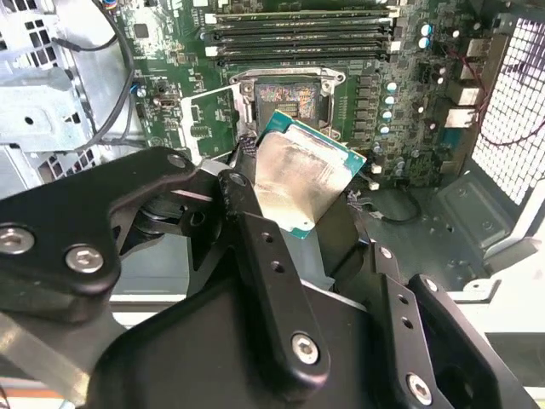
> How far back from the lens is the cpu seen at 301,183? Give it in inches.
5.8
> Nearer to camera: the spot at pixel 228,350, or the spot at pixel 255,89?
spot at pixel 228,350
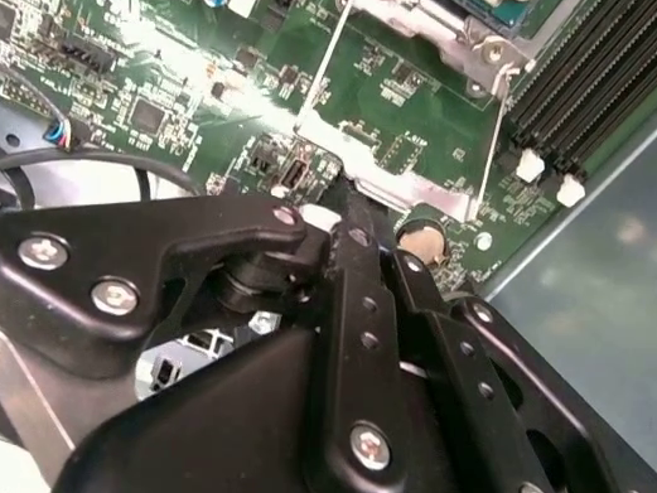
> How far back from the lens is the spot at pixel 233,322? Give it in inches.
4.2
> Nearer to camera: the spot at pixel 423,388, or the spot at pixel 259,86?
spot at pixel 423,388
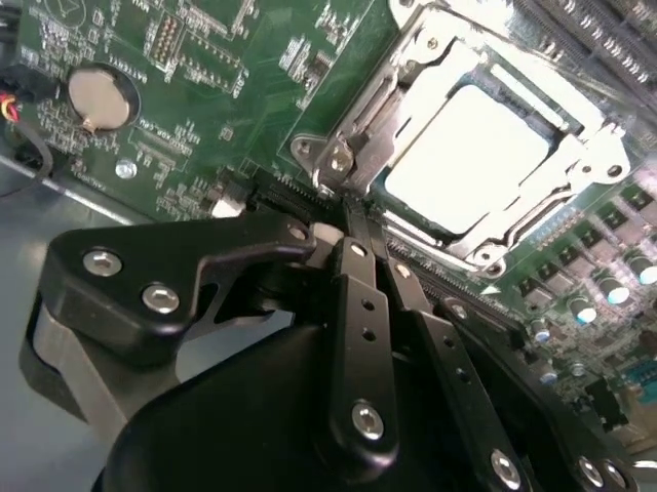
> How far back from the lens is the spot at pixel 417,193? Give it in inches.
5.7
> Nearer to camera: the spot at pixel 316,369, or the socket seen at 395,189?
spot at pixel 316,369
